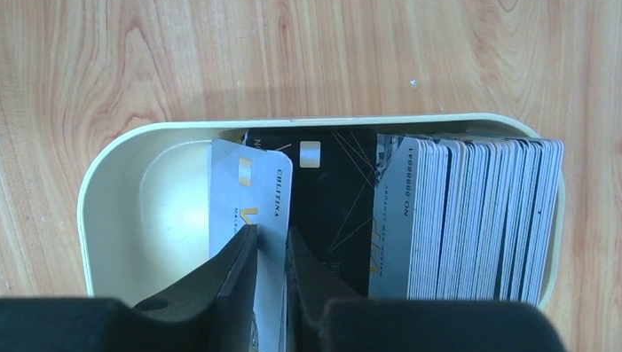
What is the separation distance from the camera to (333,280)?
0.300ft

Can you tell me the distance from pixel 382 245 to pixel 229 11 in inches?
4.85

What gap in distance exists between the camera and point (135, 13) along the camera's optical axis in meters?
0.168

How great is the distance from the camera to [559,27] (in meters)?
0.189

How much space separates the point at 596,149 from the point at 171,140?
8.27 inches

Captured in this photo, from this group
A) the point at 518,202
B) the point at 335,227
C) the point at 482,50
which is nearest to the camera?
the point at 518,202

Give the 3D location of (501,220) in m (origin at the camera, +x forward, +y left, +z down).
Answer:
(0.141, -0.068, 0.016)

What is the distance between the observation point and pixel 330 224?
163mm

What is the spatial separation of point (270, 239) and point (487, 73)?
131 mm

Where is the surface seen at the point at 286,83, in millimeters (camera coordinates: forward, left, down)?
(180, 12, -43)

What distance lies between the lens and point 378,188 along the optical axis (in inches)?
6.33

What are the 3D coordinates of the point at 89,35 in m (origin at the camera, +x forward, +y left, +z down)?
(0.168, 0.101, -0.064)

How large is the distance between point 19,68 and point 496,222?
8.39 inches

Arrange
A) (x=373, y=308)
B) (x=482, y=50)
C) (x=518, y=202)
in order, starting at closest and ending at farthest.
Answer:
(x=373, y=308) → (x=518, y=202) → (x=482, y=50)

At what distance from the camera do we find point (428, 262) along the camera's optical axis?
0.455 ft

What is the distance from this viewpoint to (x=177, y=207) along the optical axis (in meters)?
0.181

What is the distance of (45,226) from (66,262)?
0.021 m

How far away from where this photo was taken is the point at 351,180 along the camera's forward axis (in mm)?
161

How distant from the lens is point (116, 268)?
16.1cm

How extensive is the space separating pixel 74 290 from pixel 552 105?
0.258 metres

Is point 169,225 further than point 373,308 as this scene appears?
Yes

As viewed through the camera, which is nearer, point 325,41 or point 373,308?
point 373,308

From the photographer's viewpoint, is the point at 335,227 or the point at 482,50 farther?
the point at 482,50
